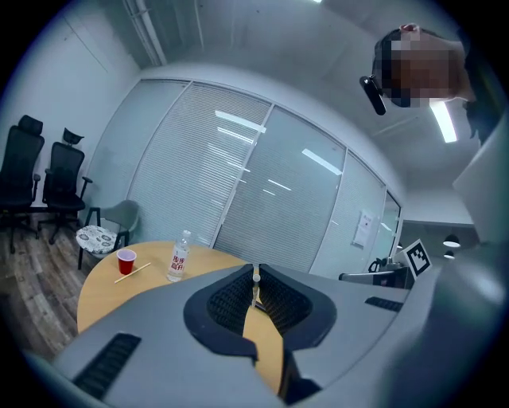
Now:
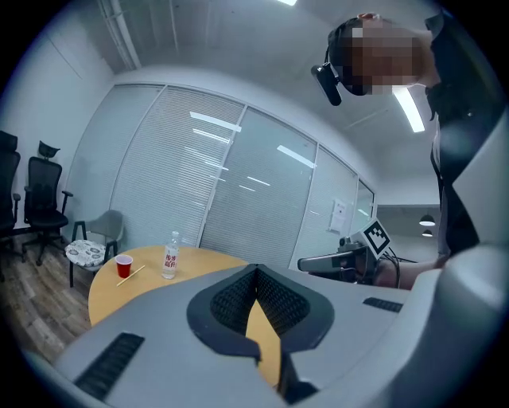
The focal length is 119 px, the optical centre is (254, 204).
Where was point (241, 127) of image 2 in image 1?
[266, 128]
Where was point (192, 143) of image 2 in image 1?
[215, 141]
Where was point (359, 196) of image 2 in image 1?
[385, 209]
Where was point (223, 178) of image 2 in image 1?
[244, 179]
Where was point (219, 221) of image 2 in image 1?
[236, 223]
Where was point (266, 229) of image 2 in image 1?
[286, 236]
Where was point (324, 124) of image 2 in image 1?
[352, 129]
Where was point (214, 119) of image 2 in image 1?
[239, 118]
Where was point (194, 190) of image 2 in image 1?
[213, 189]
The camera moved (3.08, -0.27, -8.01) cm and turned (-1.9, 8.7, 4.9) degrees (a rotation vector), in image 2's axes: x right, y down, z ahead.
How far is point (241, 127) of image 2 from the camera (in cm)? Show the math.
In image 1: (266, 128)
Lens distortion: too large to triangulate
Depth by eye ≈ 120.5 cm
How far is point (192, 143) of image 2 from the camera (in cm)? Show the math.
In image 1: (215, 141)
Lens distortion: too large to triangulate
Depth by eye ≈ 107.4 cm
